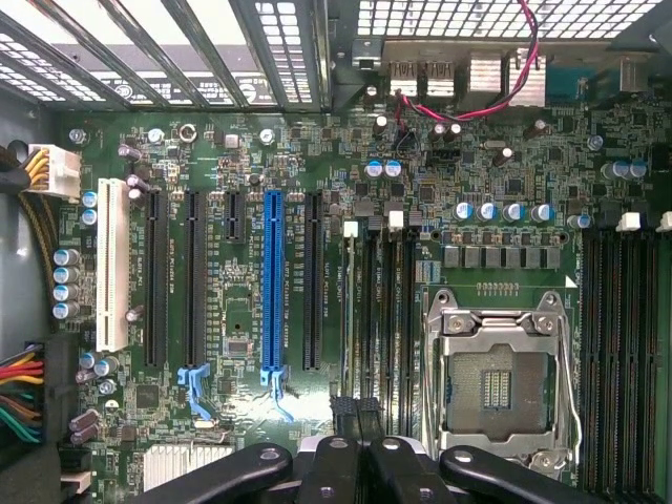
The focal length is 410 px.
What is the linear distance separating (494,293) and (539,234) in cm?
3.9

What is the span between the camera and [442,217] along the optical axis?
0.217 m

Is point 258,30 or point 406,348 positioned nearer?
point 258,30

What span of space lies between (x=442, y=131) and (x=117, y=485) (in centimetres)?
25.2

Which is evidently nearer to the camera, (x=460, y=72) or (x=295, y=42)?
(x=295, y=42)

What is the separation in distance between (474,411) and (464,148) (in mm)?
138

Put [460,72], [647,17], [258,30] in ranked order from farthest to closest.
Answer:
[460,72] → [647,17] → [258,30]

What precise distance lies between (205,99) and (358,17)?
8.6cm

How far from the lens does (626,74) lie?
19.3cm

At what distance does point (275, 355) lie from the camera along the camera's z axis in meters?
0.208

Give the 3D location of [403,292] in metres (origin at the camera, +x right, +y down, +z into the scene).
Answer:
(0.036, 0.018, 0.215)

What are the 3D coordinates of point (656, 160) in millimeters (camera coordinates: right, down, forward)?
(170, -51, 216)

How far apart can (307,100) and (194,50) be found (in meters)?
0.060

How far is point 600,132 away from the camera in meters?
0.217

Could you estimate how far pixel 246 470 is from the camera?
84 millimetres

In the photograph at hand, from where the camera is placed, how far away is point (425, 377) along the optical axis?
8.49 inches

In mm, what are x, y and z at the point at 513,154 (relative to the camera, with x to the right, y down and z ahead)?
(90, -51, 206)

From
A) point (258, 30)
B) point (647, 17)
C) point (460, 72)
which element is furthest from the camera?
point (460, 72)

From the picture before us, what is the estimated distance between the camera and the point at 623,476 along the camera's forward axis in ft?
0.701

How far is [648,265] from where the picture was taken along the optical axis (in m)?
0.212

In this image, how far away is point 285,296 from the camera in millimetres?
218

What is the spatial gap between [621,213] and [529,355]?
0.083 meters

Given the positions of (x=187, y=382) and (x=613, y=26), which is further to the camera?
(x=187, y=382)
